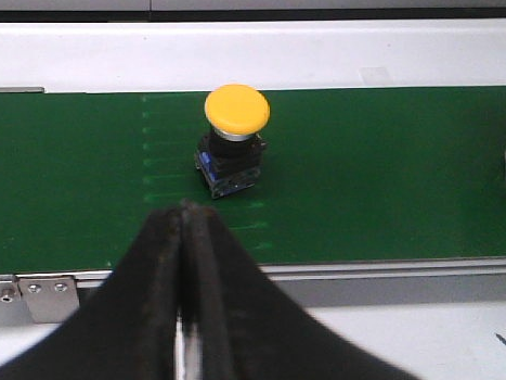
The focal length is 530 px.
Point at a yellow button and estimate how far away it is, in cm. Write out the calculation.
Position in the image: (237, 110)
Edge pixels: (205, 109), (269, 109)
Size in pixels = 269 - 205 = 64 px
True size ≈ 3.8 cm
Distance = focal length × true size / size in pixels = 530 × 3.8 / 64 = 31.5 cm
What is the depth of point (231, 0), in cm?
57.0
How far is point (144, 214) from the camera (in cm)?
34.8
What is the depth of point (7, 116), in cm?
39.5
